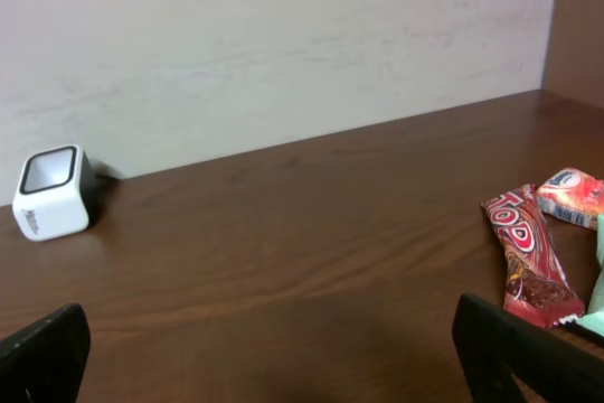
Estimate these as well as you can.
How far forward along the tool axis does the red snack bar at (x=541, y=300) sit relative to the gripper's fingertips in inches? A rough figure will do.
=> about 5 inches
Which way to the red snack bar at (x=541, y=300) from the tool tip, left or right?
=> right
